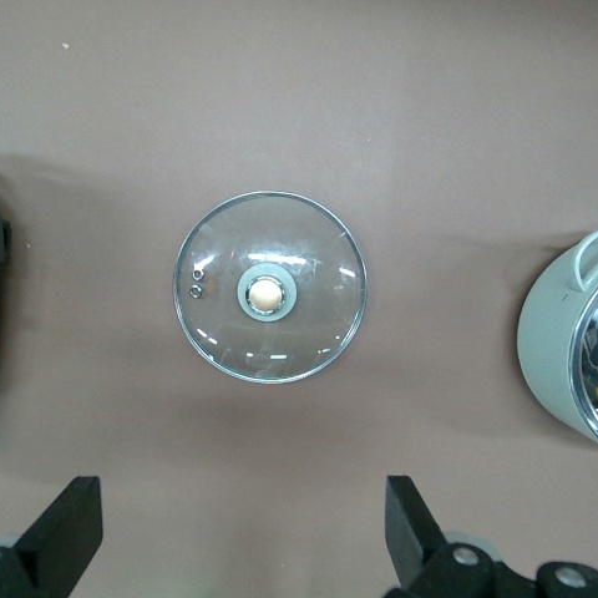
To fit around the lid located at (269,273), the fingers should spread 238 millimeters.
